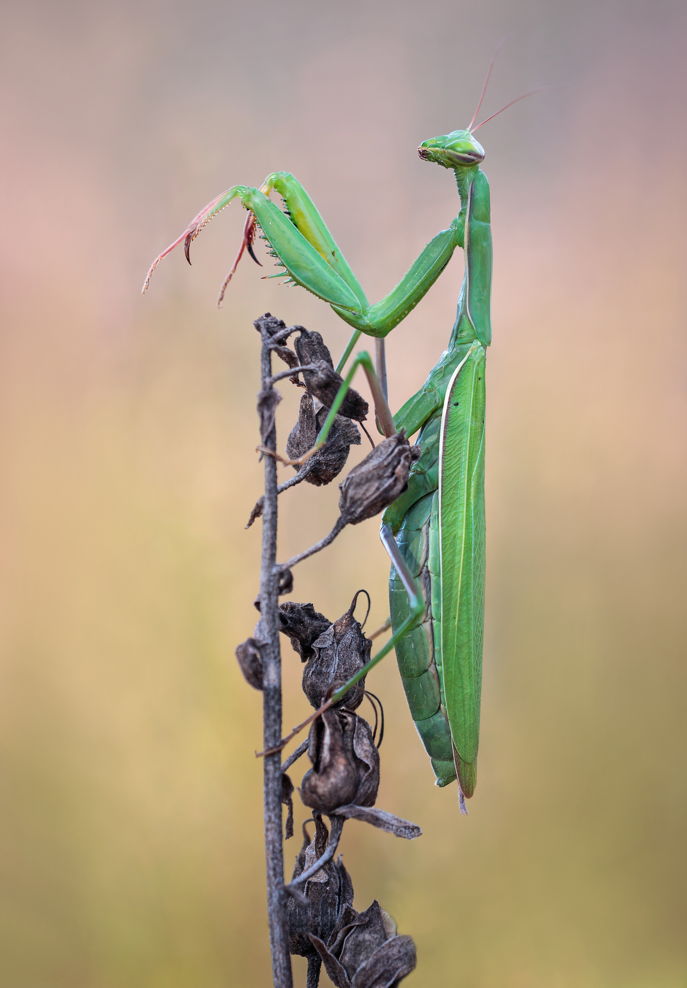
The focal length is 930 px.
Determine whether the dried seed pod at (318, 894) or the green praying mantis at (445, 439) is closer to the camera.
The dried seed pod
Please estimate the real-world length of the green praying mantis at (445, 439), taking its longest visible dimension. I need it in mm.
70 mm
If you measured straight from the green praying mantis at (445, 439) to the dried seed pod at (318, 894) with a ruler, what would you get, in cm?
4.7 cm
